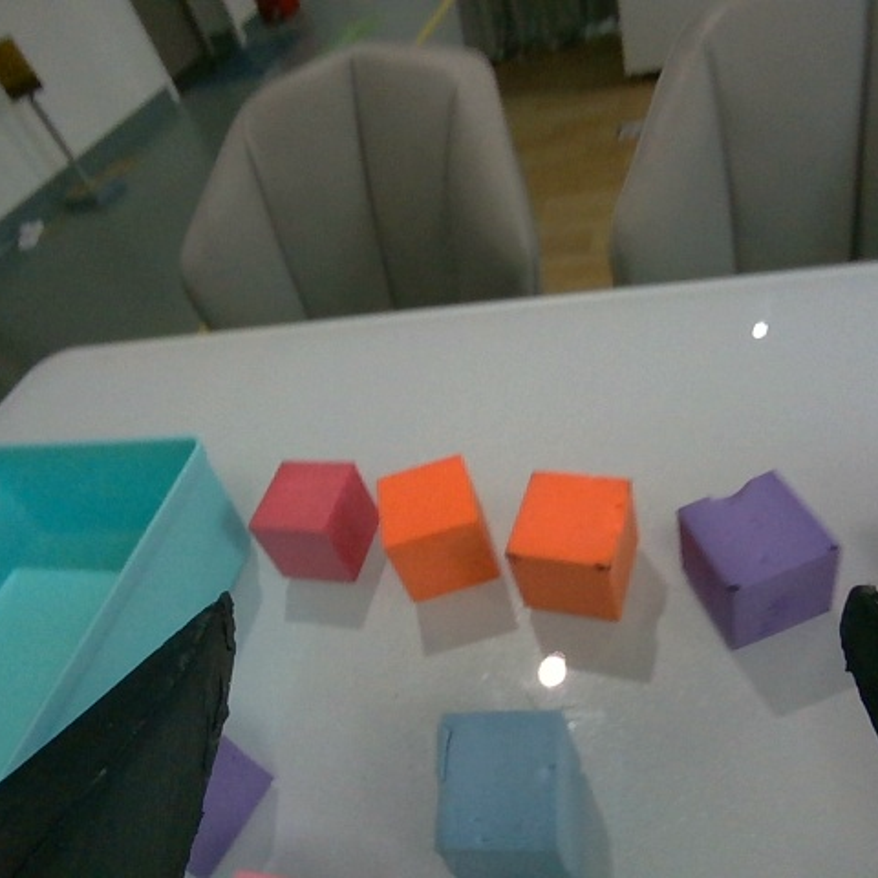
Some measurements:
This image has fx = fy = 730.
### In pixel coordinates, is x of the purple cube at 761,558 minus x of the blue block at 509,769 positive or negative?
positive

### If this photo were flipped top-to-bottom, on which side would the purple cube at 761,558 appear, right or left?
right

